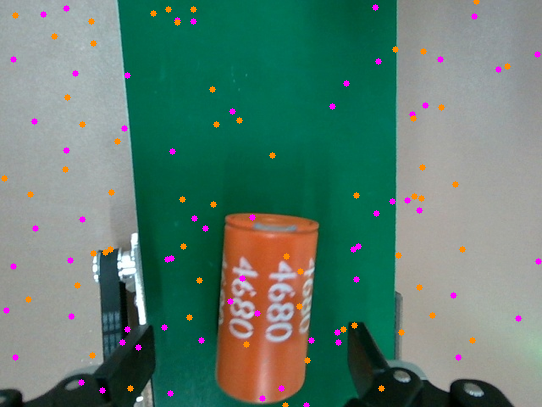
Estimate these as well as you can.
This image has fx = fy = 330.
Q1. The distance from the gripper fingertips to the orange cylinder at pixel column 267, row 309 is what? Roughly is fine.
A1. 3 cm.

